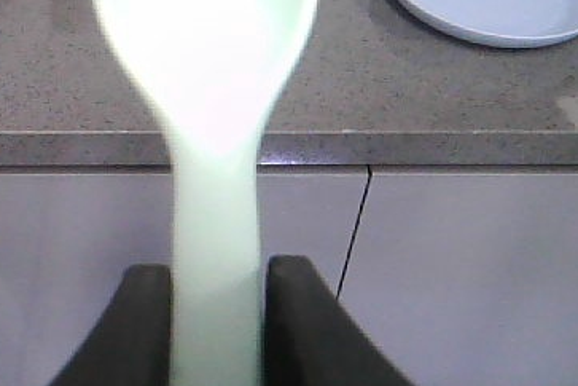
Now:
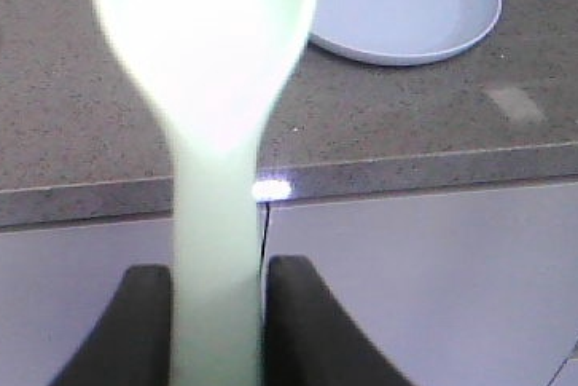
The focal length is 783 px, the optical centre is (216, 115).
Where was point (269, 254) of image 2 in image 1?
[365, 219]
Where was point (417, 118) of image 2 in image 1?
[523, 98]
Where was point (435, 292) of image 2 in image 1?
[522, 275]
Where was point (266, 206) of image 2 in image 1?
[368, 170]
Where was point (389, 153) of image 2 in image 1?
[494, 127]
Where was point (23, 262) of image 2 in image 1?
[138, 203]
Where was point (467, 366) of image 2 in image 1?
[544, 356]
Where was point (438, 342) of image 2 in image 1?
[518, 327]
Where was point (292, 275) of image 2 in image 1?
on the gripper
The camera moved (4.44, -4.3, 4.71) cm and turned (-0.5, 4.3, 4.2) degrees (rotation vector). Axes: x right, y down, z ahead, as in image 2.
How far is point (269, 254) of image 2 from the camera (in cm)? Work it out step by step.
In image 1: (365, 219)
Lens distortion: small
With the camera's turn undone = (365, 219) rotated by (0.5, -4.3, -4.2) degrees = (312, 202)
Parallax in y = 202 - 254 = -52 px
Pixels from centre = 202 - 115 = 87 px
Depth = (focal length * move down - pixels from centre * move ahead) / parallax = (783 * (-4.3) - 87 * 4.71) / (-52) = (-3366.9 - 409.77) / (-52) = -3776.67 / (-52) = 72.6 cm
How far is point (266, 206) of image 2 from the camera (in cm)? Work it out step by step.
In image 1: (368, 170)
Lens distortion: small
With the camera's turn undone = (368, 170) rotated by (0.5, -4.3, -4.2) degrees = (311, 154)
Parallax in y = 154 - 206 = -52 px
Pixels from centre = 154 - 115 = 39 px
Depth = (focal length * move down - pixels from centre * move ahead) / parallax = (783 * (-4.3) - 39 * 4.71) / (-52) = (-3366.9 - 183.69) / (-52) = -3550.59 / (-52) = 68.3 cm
